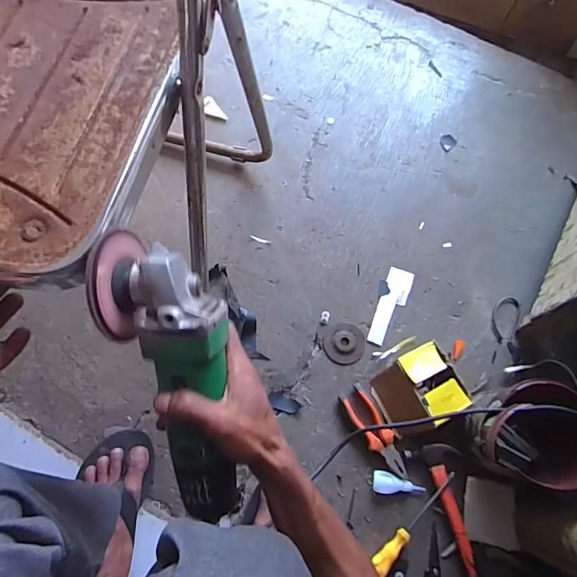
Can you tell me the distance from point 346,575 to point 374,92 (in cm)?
88.5

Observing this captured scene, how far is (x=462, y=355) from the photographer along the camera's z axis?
72.0cm

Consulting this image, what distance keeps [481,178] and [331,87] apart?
1.250 feet

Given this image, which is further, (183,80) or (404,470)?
(404,470)

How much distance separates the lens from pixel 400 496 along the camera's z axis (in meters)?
0.650

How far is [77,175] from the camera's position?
0.350 metres

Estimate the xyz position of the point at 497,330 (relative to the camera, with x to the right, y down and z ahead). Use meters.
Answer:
(0.383, 0.077, 0.740)

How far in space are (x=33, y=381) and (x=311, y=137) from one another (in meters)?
0.703

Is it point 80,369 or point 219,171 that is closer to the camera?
point 80,369

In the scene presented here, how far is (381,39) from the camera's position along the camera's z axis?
94.8cm

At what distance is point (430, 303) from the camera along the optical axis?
74.7 centimetres

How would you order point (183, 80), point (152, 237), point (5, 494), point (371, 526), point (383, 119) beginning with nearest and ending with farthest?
1. point (5, 494)
2. point (183, 80)
3. point (371, 526)
4. point (152, 237)
5. point (383, 119)

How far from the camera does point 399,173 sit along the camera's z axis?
2.756ft

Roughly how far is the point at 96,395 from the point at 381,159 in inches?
27.97

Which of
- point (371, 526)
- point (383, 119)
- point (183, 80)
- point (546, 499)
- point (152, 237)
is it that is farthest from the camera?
point (383, 119)

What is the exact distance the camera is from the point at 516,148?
0.861 meters

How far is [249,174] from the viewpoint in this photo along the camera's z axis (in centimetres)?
83.1

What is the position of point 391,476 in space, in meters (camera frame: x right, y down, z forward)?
(0.166, 0.303, 0.651)

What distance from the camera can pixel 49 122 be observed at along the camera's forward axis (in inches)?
14.41

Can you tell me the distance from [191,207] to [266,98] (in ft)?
1.761

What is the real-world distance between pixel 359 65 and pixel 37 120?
2.510 ft

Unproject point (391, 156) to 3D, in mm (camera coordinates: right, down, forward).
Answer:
(216, -278, 849)
